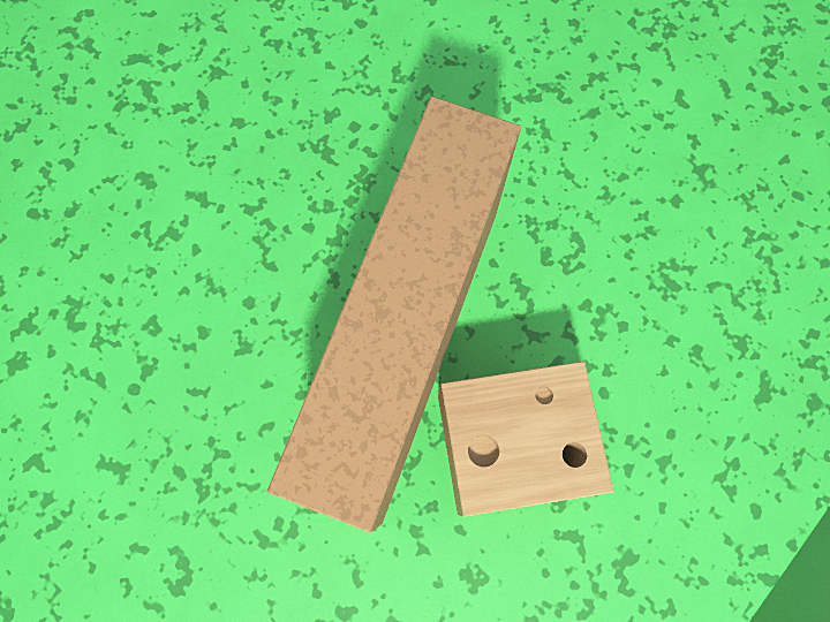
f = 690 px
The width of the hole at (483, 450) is 1.6 cm.
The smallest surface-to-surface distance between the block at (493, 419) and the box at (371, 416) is 0.5 cm.
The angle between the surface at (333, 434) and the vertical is 90 deg.
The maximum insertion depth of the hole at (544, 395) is 0.5 cm.
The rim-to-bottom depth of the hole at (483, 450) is 0.8 cm.
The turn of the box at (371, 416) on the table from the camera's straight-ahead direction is 20 deg.
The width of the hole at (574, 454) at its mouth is 1.3 cm.
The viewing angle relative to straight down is 15 deg.
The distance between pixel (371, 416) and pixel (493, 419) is 8.6 cm.
